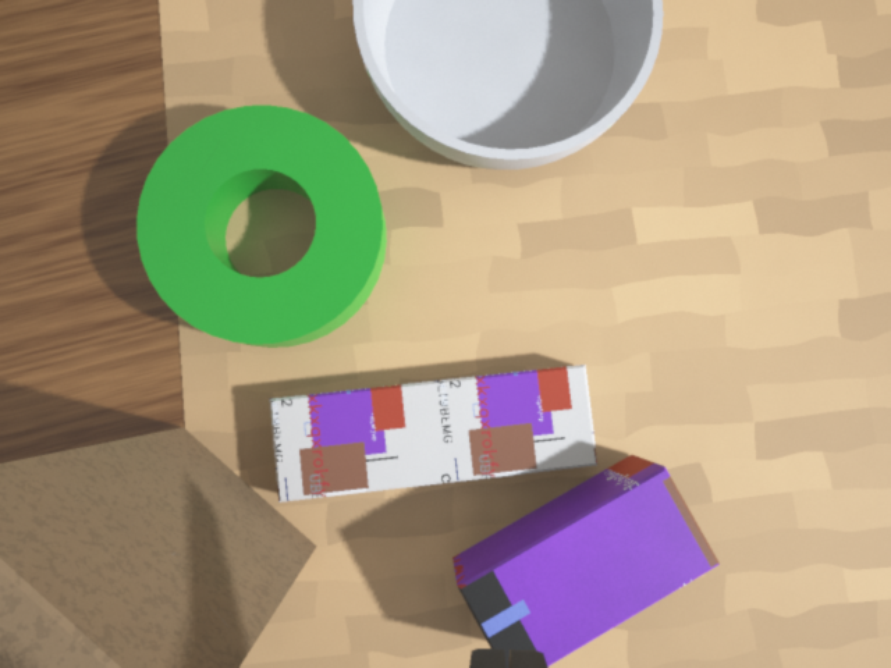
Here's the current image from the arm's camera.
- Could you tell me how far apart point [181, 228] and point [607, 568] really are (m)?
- 0.152 m
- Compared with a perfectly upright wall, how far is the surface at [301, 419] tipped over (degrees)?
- 90 deg
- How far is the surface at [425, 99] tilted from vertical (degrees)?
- 90 deg
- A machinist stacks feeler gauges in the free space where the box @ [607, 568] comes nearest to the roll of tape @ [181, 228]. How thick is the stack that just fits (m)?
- 0.080 m
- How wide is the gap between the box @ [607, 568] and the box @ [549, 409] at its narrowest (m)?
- 0.005 m
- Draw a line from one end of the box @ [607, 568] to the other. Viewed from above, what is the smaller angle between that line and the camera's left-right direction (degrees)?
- 29 deg
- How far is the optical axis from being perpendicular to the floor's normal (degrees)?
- 85 deg
